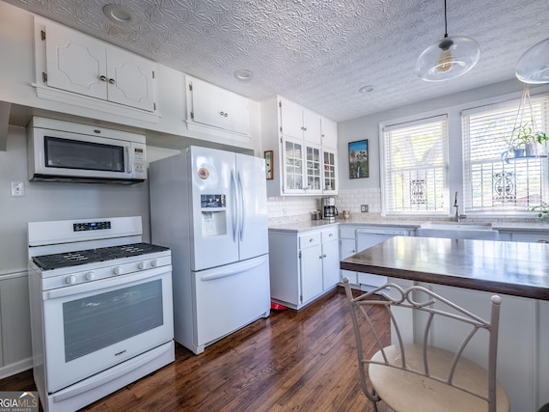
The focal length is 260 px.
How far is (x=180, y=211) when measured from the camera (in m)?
2.16

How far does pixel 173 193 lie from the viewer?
7.31 ft

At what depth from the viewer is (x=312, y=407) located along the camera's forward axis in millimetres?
1509

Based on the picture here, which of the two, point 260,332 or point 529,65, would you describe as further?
point 260,332

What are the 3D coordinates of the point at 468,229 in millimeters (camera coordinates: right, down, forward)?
(2095, 249, 2709)

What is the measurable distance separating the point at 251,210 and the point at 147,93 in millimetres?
1301

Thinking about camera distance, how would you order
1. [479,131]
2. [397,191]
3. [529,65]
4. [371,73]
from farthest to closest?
1. [397,191]
2. [479,131]
3. [371,73]
4. [529,65]

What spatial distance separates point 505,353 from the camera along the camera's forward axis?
977 mm

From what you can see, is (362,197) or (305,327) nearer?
(305,327)

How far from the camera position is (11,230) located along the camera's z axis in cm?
199

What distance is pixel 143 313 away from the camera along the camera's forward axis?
1.86 m

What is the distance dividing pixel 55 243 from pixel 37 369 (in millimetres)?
830

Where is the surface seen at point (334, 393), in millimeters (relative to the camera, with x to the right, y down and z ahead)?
(379, 1172, 1614)

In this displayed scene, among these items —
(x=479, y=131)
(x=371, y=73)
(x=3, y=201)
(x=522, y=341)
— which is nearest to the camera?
(x=522, y=341)

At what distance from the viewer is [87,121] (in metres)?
1.93

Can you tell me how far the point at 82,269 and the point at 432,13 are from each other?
2.77 metres

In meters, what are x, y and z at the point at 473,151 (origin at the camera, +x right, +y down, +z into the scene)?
(2.41, -0.65, 3.03)

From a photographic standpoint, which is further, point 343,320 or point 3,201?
point 343,320

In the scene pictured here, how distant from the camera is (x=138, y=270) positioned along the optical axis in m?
1.83

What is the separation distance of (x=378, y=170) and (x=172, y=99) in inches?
111

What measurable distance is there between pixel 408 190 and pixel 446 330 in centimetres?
277

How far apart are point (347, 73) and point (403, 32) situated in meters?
0.67

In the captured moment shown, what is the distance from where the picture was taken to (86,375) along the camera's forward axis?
1.62 meters
